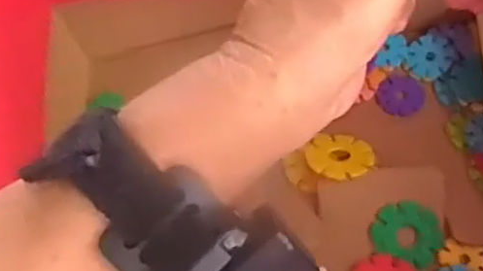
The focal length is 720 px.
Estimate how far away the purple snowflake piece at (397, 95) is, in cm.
49.4
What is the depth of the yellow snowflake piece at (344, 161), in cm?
46.1
